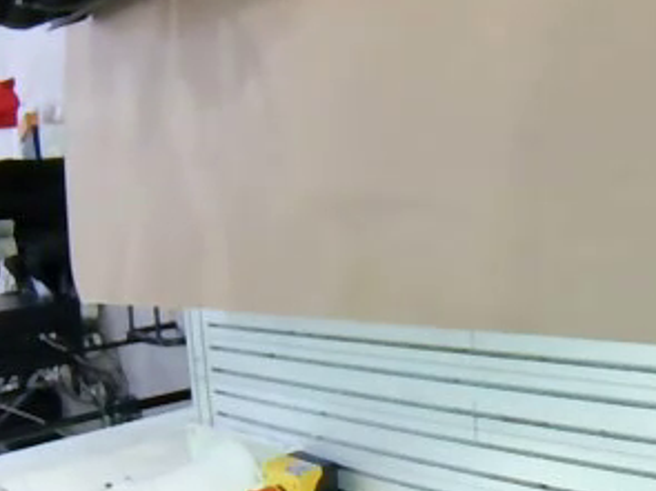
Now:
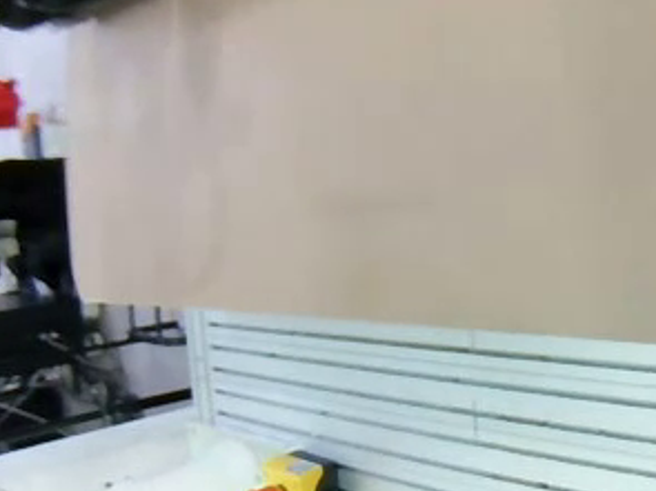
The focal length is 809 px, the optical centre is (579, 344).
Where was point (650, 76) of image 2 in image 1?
[649, 76]
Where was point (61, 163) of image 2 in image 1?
[59, 163]
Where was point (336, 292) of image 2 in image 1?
[335, 292]
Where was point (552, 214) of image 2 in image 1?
[551, 214]
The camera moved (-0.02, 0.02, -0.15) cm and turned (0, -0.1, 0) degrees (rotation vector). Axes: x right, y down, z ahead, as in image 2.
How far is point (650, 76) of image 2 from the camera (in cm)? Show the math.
In image 1: (649, 76)
Lens distortion: too large to triangulate
Estimated depth ~ 46.0 cm
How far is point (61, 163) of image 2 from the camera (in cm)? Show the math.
In image 1: (59, 163)
Lens distortion: too large to triangulate
Estimated depth ~ 183.8 cm
